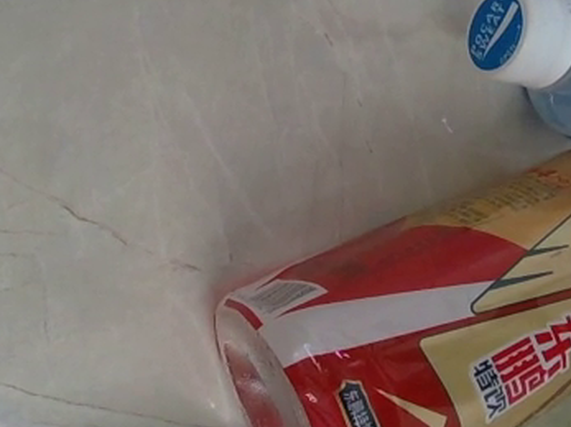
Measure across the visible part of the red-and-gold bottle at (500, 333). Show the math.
True span ≈ 6.2 cm
Edge pixels: (445, 206), (536, 416)
Span in pixels = √((536 − 445)² + (416 − 206)²) = 229 px
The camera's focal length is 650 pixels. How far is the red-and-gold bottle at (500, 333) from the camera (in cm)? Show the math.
Distance = focal length × true span / span in pixels = 650 × 6.2 / 229 = 17.6 cm
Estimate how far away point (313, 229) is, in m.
0.22
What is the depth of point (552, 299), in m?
0.17
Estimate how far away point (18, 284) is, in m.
0.18
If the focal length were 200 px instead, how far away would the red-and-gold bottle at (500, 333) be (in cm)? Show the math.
Distance = focal length × true span / span in pixels = 200 × 6.2 / 229 = 5.4 cm
